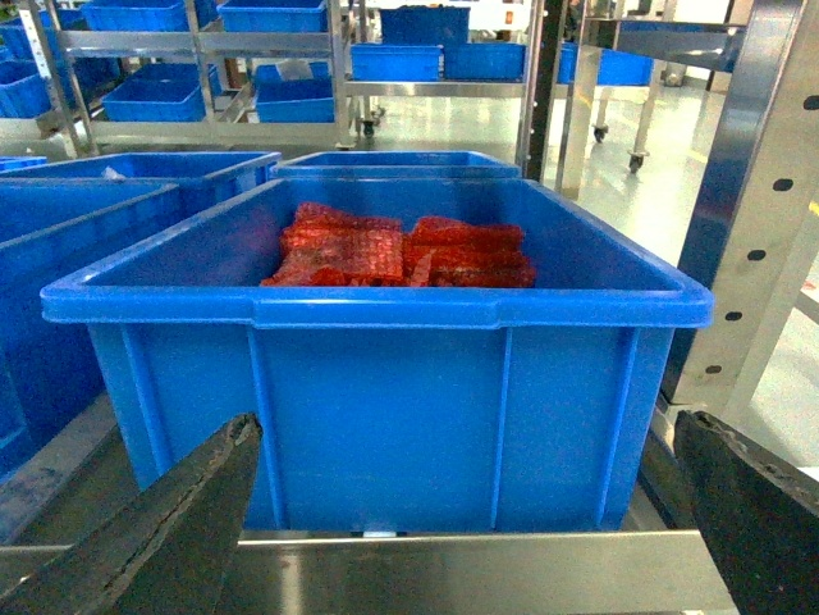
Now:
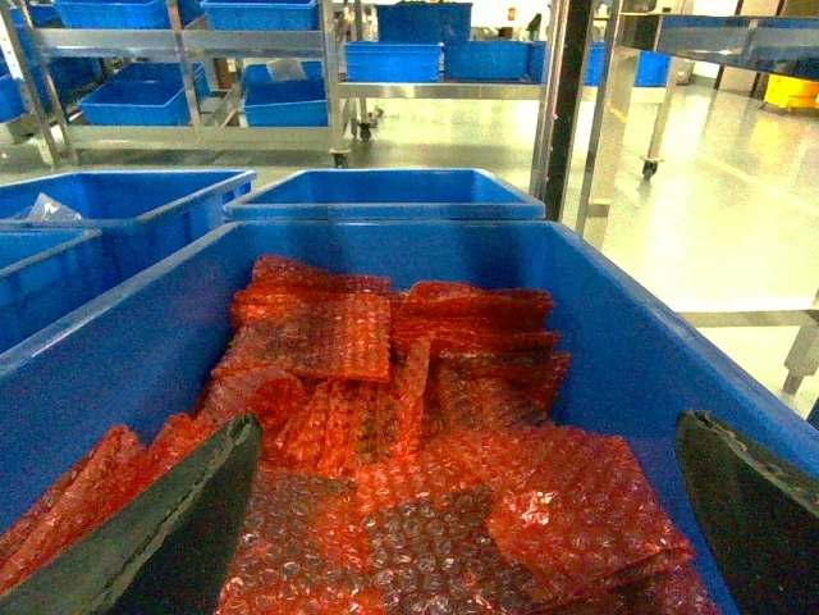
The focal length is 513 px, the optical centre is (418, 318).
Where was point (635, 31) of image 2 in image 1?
[597, 33]
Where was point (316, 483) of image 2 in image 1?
hidden
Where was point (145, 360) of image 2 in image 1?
[236, 255]
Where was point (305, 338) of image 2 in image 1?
[339, 256]
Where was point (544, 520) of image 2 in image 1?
hidden
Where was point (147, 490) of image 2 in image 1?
on the gripper
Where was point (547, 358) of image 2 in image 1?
[518, 273]
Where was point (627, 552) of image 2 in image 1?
hidden
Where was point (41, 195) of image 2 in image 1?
[108, 168]
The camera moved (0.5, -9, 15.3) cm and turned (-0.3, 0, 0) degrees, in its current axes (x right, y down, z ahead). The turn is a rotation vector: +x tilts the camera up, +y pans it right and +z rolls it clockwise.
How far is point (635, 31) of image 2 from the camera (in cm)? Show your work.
Match in image 1: (597, 33)
Lens distortion: small
With the camera's turn undone = (597, 33) rotated by (0.3, 0, 0) degrees = (598, 29)
Shift in x = 598 - 635 = -37 px
Pixels from centre = 598 - 418 = 180 px
Depth = (focal length * move right - pixels from centre * move ahead) / shift = (513 * 0.5 - 180 * 15.3) / (-37) = (256.5 - 2754) / (-37) = -2497.5 / (-37) = 67.5 cm
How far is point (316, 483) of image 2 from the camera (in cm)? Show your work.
Match in image 1: hidden, so can't triangulate
Depth by eye: about 27.0 cm
